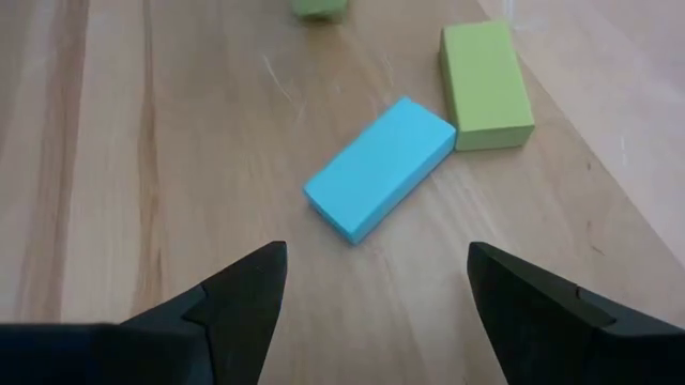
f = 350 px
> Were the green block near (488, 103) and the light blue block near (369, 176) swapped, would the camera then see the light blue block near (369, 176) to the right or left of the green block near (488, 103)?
Right.
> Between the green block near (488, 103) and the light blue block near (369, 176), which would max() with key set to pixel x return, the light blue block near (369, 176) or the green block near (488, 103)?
The green block.
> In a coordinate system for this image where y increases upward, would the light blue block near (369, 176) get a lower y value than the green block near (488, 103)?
Yes.
